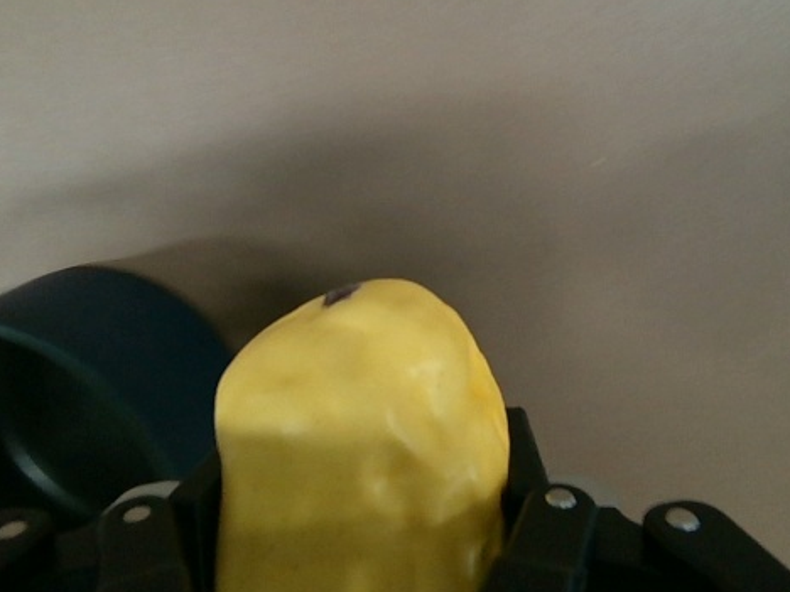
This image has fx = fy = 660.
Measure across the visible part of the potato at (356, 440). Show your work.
Actual size ~ 5.7 cm
Endpoints: (216, 440), (508, 440)
Apparent size = 508 - 216 = 292 px
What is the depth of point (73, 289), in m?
0.298
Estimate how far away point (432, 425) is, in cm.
11.9
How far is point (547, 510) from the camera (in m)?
0.110
